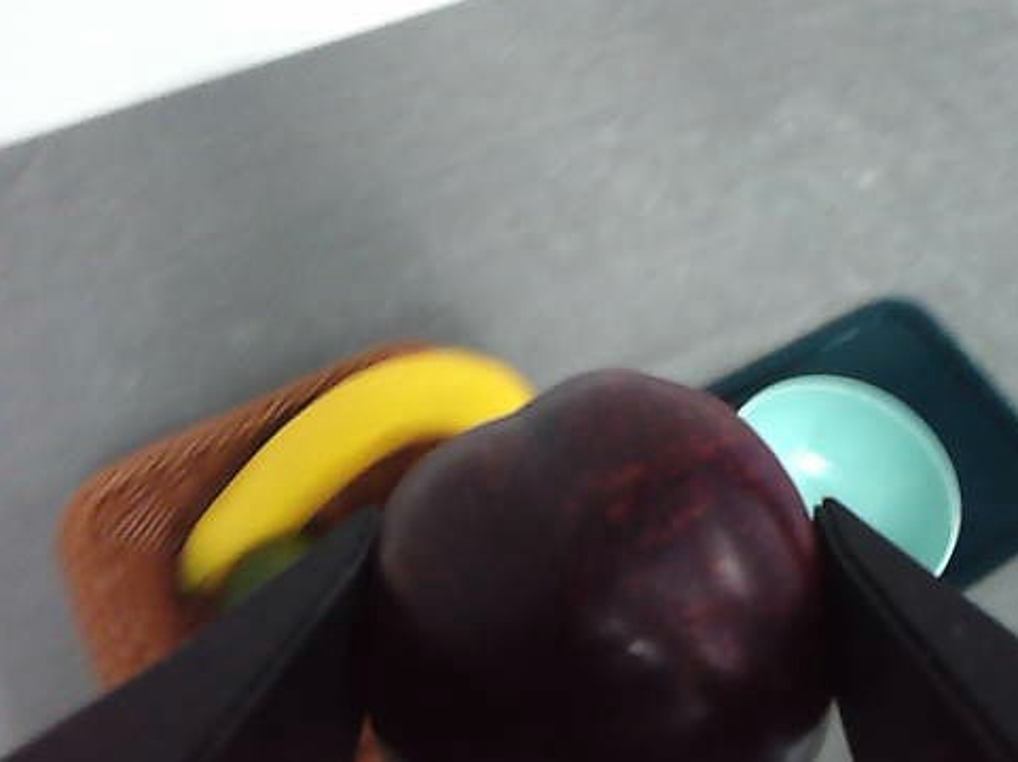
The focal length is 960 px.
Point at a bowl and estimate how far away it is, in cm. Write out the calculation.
Location: (849, 443)
Edge pixels: (747, 402), (960, 507)
Apparent size = sqrt((960 - 747)^2 + (507 - 402)^2) = 237 px
Actual size: about 11.6 cm
Distance = focal length * actual size / apparent size = 960 * 11.6 / 237 = 47.0 cm
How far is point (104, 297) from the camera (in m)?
0.566
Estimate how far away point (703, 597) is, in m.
0.092
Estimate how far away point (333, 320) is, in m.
0.569
